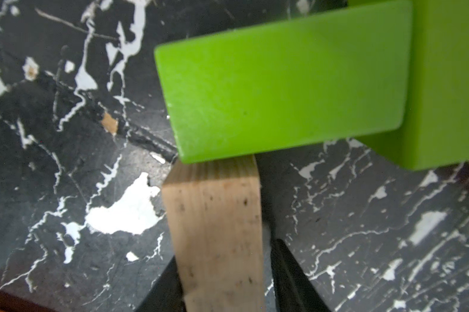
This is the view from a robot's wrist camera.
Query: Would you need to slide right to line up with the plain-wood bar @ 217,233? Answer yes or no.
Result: No
